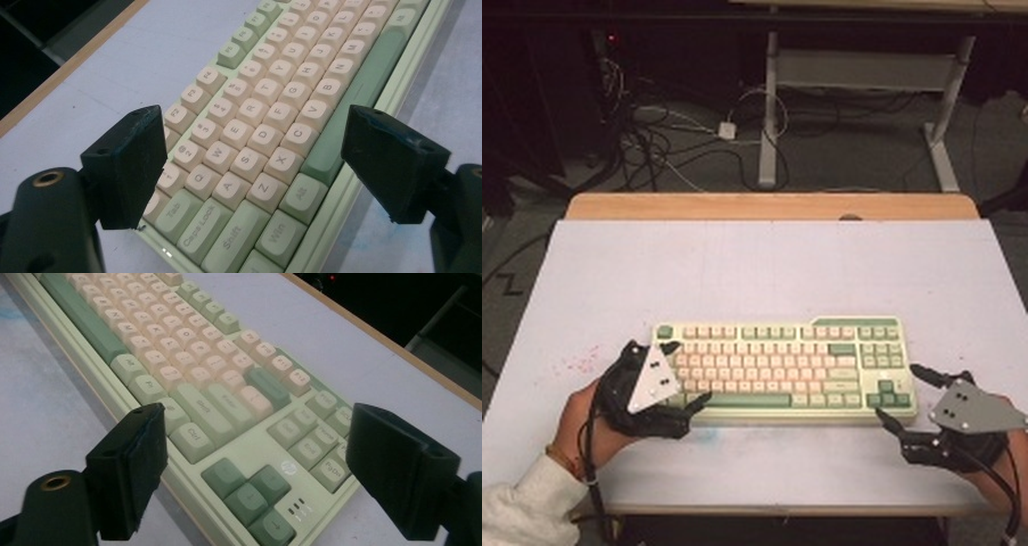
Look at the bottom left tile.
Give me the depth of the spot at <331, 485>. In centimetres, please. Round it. 17cm
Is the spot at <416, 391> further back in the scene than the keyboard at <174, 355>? Yes
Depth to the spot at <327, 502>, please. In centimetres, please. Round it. 17cm
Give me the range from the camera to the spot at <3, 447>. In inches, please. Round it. 6in
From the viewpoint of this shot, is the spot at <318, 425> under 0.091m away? No
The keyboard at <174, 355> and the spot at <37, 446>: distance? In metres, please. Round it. 0.11m
